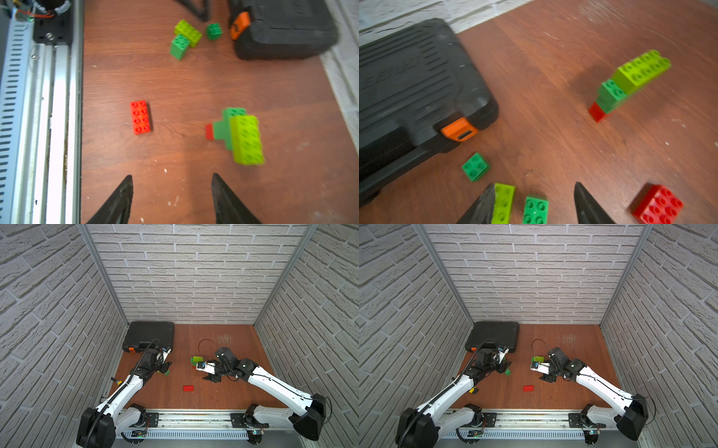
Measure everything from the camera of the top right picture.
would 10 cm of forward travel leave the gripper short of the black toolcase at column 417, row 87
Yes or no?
Yes
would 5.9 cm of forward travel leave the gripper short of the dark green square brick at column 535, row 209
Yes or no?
No
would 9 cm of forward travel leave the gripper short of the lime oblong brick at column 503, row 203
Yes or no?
No
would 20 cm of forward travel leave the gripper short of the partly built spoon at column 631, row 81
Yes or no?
No
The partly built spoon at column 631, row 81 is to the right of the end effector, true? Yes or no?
Yes
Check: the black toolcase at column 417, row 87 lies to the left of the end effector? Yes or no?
Yes
